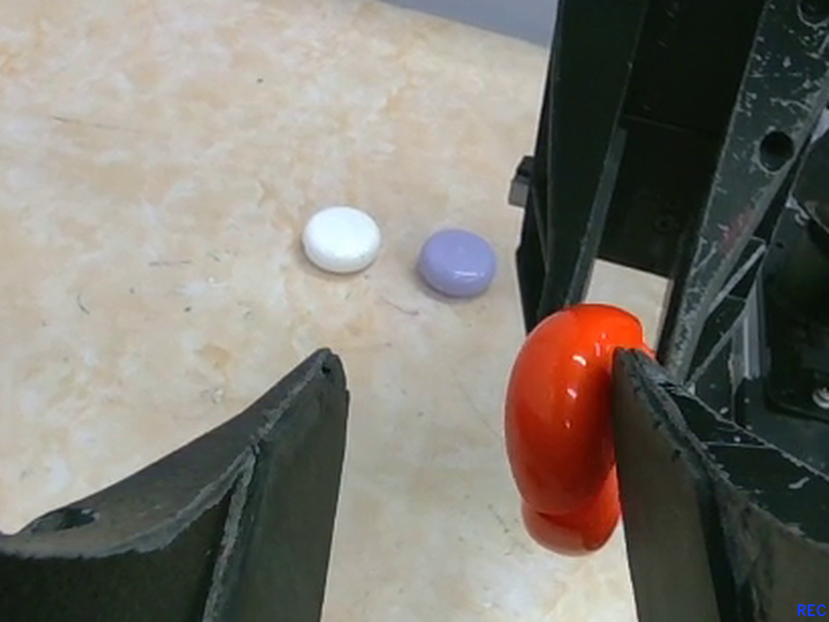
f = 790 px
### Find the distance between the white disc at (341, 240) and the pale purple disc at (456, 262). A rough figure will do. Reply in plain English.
The 3D distance between the white disc at (341, 240) and the pale purple disc at (456, 262) comes to 73mm.

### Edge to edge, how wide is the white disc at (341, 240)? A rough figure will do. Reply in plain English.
In reality, the white disc at (341, 240) is 49mm wide.

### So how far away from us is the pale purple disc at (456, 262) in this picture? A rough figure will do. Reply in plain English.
The pale purple disc at (456, 262) is at a depth of 499mm.

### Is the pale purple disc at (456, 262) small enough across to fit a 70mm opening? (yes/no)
yes

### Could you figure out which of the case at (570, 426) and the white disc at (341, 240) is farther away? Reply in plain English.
Of the case at (570, 426) and the white disc at (341, 240), the more distant from the viewpoint is the white disc.

